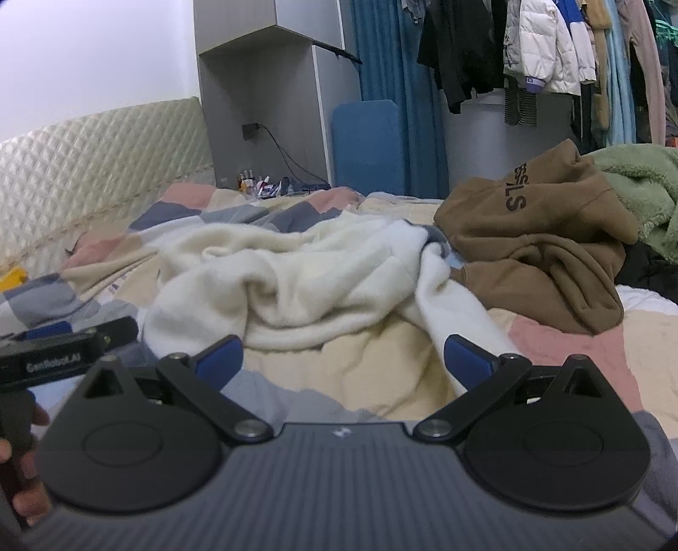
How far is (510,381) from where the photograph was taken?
0.07 m

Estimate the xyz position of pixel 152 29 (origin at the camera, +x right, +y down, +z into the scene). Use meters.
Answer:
(-0.905, -1.103, 0.961)

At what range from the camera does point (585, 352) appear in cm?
29.1

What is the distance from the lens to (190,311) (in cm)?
34.8

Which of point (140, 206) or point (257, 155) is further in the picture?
point (257, 155)

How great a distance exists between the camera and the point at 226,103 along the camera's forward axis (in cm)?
143.7

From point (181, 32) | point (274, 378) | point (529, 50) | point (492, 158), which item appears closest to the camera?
point (274, 378)

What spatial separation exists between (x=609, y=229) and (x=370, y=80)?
2.12 metres

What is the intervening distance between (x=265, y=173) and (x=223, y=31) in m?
0.86

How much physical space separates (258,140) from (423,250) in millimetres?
1549

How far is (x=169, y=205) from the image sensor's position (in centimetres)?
87.3

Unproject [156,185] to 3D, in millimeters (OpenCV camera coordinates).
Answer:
(-747, -305, 1063)

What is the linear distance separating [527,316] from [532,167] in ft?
1.41

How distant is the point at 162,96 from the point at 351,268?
1.39 m

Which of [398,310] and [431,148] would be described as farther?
[431,148]

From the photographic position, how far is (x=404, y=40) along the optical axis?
1828mm

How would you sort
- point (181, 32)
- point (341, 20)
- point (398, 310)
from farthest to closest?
point (341, 20) → point (181, 32) → point (398, 310)

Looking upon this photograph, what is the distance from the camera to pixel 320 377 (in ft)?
1.05

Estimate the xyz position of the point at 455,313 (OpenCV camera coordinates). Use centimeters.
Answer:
(11.2, 5.1, 29.7)

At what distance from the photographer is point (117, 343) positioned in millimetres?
159

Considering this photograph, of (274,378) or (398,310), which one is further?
(398,310)

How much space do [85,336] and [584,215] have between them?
0.62 meters

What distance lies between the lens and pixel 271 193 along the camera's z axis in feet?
5.20
